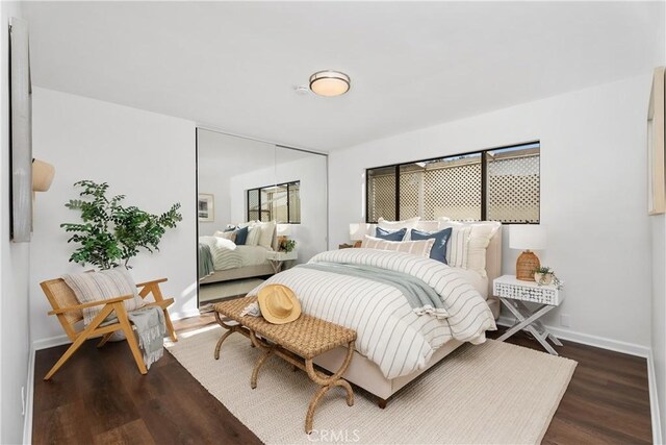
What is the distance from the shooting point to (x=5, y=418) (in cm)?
108

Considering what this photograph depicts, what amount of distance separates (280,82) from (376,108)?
116 centimetres

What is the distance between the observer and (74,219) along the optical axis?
311cm

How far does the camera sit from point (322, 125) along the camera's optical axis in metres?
4.07

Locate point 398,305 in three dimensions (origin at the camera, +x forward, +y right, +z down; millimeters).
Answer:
(2043, 426, 545)

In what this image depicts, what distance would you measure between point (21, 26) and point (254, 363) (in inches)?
95.3

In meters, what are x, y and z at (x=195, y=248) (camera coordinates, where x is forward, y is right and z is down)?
(3.91, -1.73, 0.33)

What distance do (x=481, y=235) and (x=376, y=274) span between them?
1.49 metres

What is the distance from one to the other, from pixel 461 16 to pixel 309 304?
85.6 inches

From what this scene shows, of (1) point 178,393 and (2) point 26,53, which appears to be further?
(1) point 178,393

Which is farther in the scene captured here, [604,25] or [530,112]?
[530,112]

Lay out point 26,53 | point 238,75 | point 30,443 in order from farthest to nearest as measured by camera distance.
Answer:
point 238,75, point 30,443, point 26,53

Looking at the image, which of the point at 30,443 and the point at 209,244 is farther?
the point at 209,244

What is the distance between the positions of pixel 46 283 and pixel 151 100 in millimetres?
1950

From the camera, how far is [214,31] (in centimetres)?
209

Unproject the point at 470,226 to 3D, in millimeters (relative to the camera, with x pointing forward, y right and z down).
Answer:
(3445, 1522, 46)

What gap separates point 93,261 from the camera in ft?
9.80

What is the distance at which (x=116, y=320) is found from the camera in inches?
101

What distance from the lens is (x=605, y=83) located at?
9.25ft

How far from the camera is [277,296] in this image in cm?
231

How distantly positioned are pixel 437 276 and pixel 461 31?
5.67 ft

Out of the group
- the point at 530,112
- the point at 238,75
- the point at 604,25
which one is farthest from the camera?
the point at 530,112

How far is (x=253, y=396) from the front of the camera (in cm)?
211
